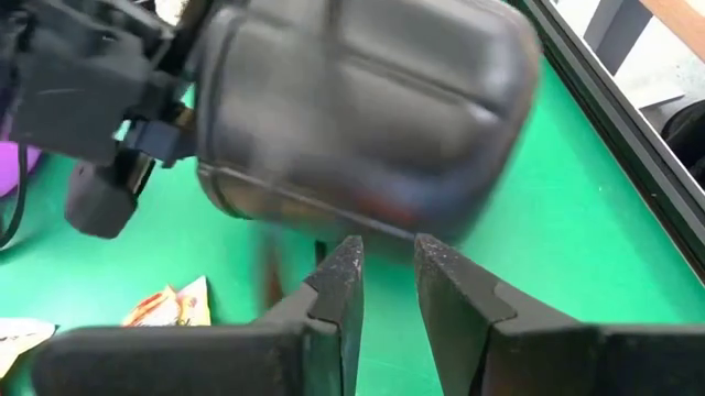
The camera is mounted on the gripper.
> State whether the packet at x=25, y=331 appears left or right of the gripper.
left
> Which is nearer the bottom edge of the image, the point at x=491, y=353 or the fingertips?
the point at x=491, y=353
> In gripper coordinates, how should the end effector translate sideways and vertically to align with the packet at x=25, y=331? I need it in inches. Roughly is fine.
left by 11 inches and down by 6 inches
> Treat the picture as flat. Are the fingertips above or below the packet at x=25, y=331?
above
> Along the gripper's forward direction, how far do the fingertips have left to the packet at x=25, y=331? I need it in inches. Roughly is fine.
5 inches
